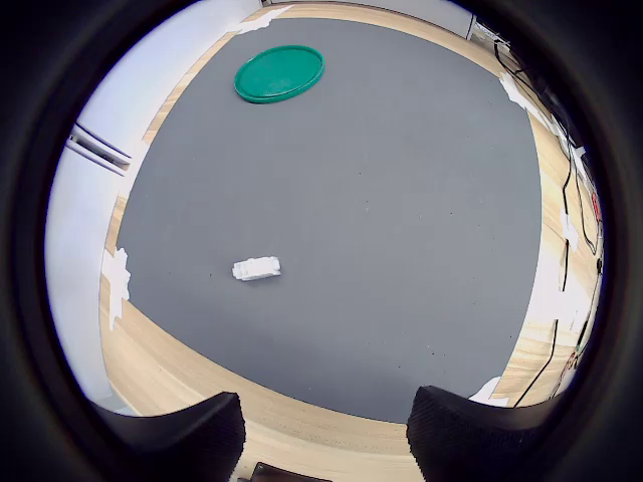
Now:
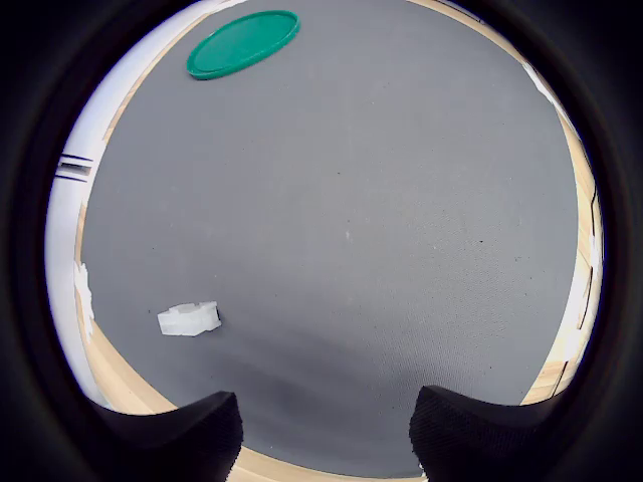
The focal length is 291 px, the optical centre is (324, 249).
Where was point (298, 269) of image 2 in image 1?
[336, 231]
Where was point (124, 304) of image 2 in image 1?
[178, 275]
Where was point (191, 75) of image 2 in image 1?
[241, 97]
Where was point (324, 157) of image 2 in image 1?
[349, 163]
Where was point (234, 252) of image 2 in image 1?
[292, 222]
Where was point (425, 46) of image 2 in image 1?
[413, 83]
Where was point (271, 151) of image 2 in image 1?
[315, 159]
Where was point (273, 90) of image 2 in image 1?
[312, 118]
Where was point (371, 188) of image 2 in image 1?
[379, 182]
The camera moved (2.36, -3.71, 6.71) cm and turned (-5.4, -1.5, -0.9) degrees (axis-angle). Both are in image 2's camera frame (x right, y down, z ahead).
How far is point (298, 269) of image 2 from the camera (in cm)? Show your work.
In image 1: (336, 231)
Lens distortion: small
Corrected for the turn = (336, 231) rotated by (5.4, 1.5, 0.9) degrees = (344, 203)
Shift in y = 203 − 269 = -66 px
Pixels from centre = 203 − 249 = -46 px
Depth = (focal length × move down − pixels from centre × move ahead) / shift = (291 × (-3.71) − (-46) × 6.71) / (-66) = (-1079.61 − (-308.66)) / (-66) = -770.95 / (-66) = 11.7 cm
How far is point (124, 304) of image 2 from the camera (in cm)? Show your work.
In image 1: (178, 275)
Lens distortion: too large to triangulate
Depth ≈ 13.3 cm
